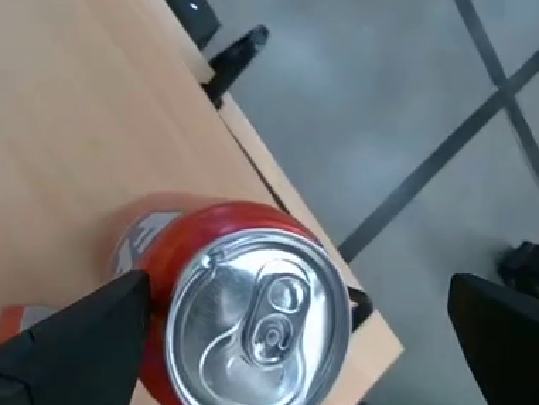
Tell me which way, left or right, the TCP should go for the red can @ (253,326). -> Left, I think.
